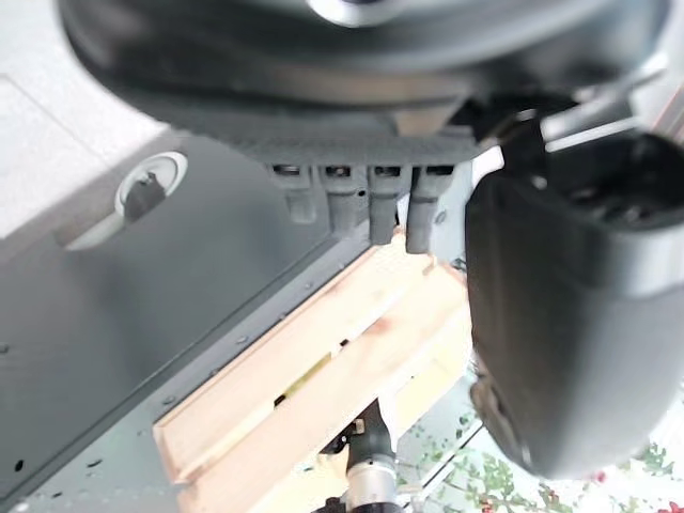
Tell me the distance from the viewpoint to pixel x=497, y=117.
around 62 millimetres
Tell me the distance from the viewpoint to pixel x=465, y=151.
around 75 millimetres
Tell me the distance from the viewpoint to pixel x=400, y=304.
around 352 millimetres
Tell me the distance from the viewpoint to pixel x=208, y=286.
around 363 millimetres
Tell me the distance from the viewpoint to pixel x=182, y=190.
around 463 millimetres
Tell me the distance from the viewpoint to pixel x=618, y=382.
around 67 millimetres
